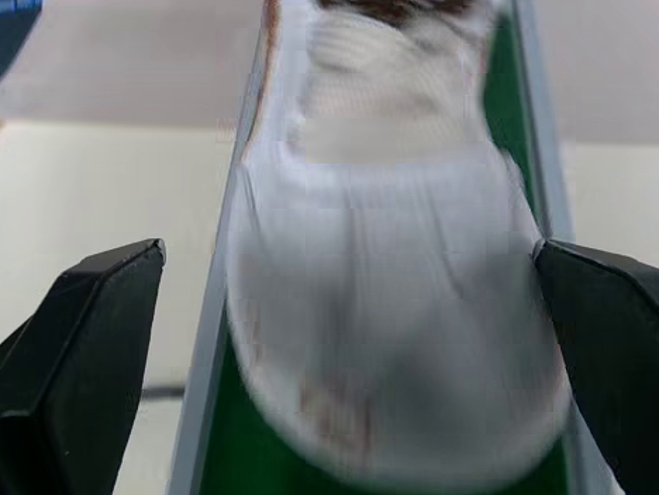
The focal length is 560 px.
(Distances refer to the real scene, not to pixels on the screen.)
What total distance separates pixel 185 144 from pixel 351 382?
0.18 m

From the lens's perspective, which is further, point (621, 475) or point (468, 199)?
point (468, 199)

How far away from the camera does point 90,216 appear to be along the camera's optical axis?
0.23 metres

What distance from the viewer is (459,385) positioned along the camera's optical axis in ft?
0.32

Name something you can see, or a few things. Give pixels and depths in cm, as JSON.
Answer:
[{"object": "shoe", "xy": [397, 246], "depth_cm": 10.3}]

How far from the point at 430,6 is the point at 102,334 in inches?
3.72

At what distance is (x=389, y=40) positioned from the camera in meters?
0.12

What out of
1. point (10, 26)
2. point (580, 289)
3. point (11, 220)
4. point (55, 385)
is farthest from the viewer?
point (10, 26)

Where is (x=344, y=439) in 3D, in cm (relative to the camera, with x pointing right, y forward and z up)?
(0.2, 9.7, -3.3)

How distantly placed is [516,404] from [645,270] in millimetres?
33

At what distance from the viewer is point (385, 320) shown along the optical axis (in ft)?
0.33

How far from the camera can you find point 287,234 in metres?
0.11

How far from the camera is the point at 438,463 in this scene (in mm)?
97

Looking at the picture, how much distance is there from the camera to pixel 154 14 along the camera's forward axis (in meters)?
0.30

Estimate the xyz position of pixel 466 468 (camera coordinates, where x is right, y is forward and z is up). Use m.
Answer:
(0.023, 0.097, -0.038)

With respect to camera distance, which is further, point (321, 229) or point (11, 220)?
point (11, 220)

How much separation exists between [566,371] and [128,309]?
0.07 meters

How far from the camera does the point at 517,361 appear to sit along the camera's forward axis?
10.2 cm
